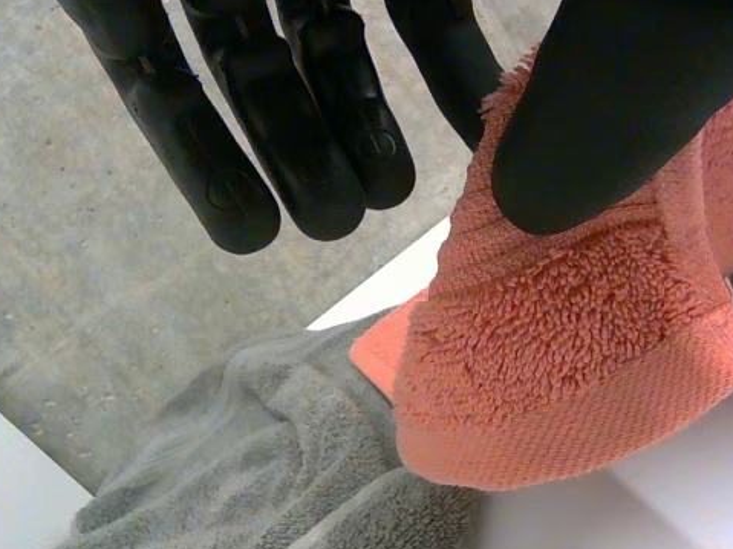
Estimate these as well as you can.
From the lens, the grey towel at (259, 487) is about 358mm away.
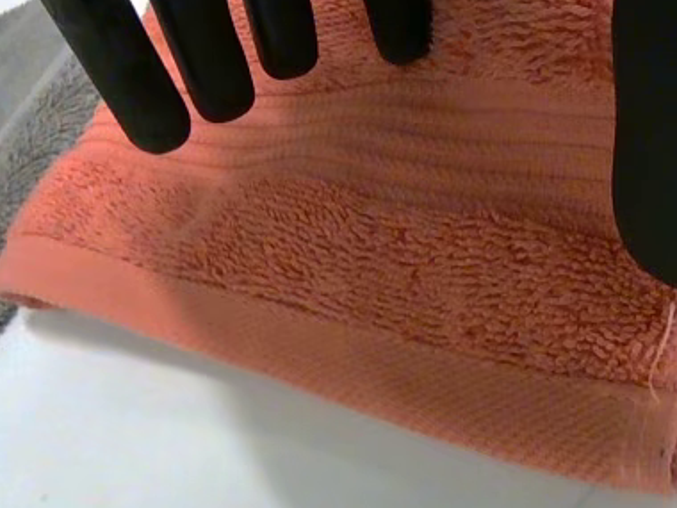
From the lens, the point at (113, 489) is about 163mm away.
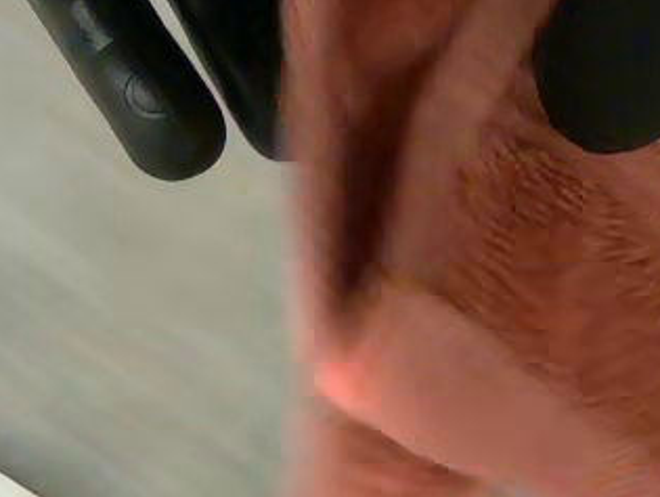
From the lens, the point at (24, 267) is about 550mm away.
